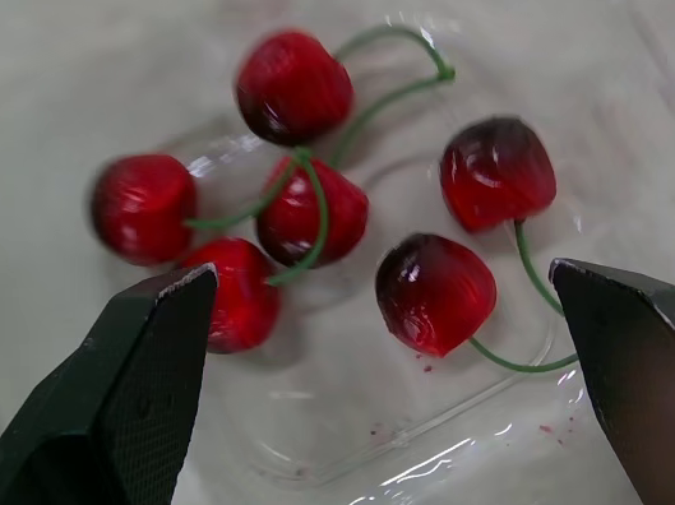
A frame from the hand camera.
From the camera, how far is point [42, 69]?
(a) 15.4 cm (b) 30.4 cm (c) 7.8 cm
a
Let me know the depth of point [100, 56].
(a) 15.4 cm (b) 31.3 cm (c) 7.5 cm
a
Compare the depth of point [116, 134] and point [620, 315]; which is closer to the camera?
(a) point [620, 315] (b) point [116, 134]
a
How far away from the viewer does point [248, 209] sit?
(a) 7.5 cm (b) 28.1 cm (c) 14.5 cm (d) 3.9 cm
c
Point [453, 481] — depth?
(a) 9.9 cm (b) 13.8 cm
b
